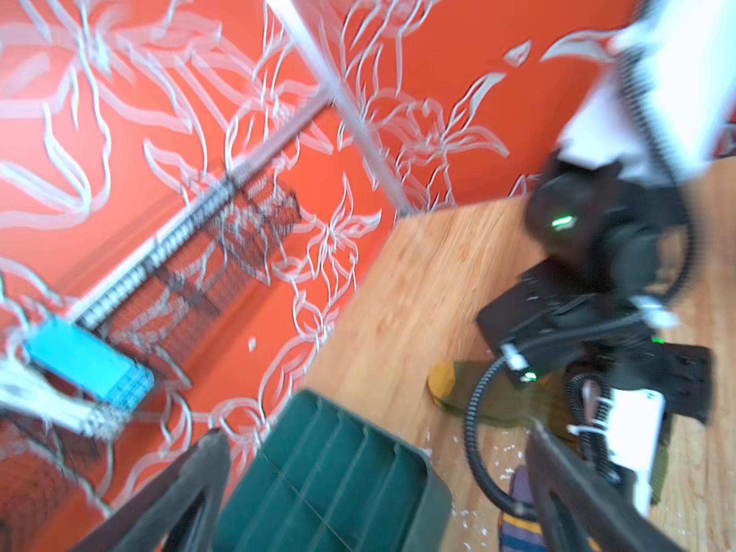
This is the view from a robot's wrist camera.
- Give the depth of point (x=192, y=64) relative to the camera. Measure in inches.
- roughly 23.2 in
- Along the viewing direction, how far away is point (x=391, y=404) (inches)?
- roughly 21.1 in
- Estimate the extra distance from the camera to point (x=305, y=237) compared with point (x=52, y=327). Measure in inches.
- roughly 14.3 in
